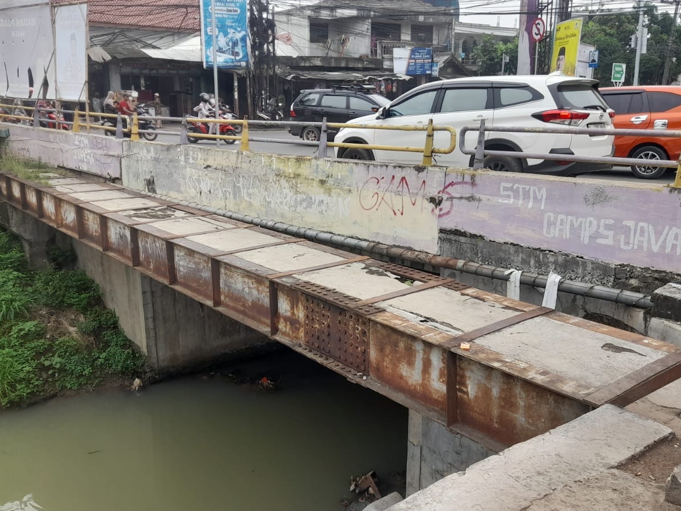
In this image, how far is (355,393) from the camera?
11513mm

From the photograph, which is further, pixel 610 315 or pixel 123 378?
pixel 123 378

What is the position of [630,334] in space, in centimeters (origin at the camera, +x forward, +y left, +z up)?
(484, -227, -62)

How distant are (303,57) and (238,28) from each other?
433 inches

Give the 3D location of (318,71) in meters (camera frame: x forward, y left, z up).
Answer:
(32.48, 1.20, 9.81)

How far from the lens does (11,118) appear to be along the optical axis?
19094 mm

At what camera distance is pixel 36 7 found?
16128 millimetres

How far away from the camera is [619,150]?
11.7m

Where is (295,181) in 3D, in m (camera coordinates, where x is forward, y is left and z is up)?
(9.19, 0.68, 1.12)

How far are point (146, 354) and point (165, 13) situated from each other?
24684 mm

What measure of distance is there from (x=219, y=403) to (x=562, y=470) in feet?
29.8

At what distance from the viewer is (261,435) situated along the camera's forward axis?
10.1 m

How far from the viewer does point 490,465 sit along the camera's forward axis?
307 centimetres

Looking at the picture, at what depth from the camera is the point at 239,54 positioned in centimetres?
2147

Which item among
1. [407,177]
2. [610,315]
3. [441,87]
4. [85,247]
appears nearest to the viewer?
[610,315]

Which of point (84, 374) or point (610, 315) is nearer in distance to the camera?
point (610, 315)

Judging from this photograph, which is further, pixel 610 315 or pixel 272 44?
pixel 272 44

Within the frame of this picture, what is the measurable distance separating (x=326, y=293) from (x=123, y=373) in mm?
7776

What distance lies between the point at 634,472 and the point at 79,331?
11864 millimetres

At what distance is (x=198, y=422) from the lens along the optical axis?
10.7 metres

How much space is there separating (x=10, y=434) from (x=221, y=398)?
3.57 meters

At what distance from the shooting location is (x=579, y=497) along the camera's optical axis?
2.74 m

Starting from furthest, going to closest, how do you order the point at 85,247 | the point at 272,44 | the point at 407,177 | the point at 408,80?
the point at 408,80, the point at 272,44, the point at 85,247, the point at 407,177
